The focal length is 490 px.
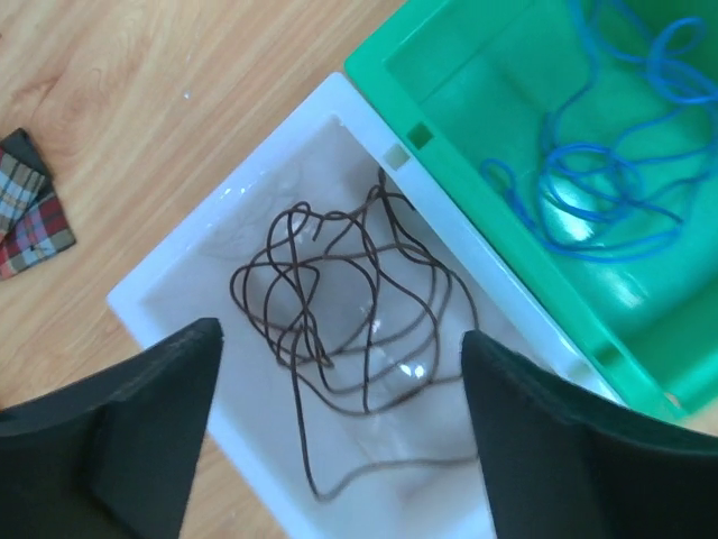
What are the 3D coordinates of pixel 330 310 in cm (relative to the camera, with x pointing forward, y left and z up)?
(24.0, 1.4, -2.0)

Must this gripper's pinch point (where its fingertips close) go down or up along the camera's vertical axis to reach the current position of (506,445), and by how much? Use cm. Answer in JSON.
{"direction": "down", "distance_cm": 1.9}

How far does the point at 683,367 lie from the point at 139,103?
278 millimetres

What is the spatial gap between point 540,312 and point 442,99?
118mm

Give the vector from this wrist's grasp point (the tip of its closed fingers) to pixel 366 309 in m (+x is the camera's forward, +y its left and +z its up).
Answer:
(0.088, -0.009, 0.001)

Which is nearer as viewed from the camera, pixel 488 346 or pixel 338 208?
pixel 488 346

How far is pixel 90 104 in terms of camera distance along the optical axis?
25.9 centimetres

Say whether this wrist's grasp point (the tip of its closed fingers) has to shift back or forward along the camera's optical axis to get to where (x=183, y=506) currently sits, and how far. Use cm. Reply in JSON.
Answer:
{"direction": "back", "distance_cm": 3.1}

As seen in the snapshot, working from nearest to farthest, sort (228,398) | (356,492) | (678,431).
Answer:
(678,431)
(228,398)
(356,492)

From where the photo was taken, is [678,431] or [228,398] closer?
[678,431]

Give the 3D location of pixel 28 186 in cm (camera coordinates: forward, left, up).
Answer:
(25.8, 18.2, 4.5)

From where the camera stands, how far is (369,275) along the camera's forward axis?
9.21 inches

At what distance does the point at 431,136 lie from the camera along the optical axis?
0.152 metres

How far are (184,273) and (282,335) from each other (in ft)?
0.230

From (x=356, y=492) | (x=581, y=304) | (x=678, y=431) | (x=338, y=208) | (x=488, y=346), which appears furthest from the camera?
(x=338, y=208)

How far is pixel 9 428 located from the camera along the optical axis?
63mm

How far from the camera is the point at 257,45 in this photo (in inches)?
9.49

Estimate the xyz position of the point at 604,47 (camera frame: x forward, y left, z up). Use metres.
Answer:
(0.211, -0.105, 0.095)

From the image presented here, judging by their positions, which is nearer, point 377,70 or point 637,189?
point 377,70

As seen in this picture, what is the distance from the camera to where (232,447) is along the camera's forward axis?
6.88 inches

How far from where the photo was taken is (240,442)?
174 mm

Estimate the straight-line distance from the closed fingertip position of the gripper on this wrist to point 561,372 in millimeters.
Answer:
70

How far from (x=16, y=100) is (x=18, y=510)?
0.947ft

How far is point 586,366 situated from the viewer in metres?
0.150

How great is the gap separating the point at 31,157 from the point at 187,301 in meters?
0.150

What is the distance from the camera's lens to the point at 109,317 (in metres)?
0.268
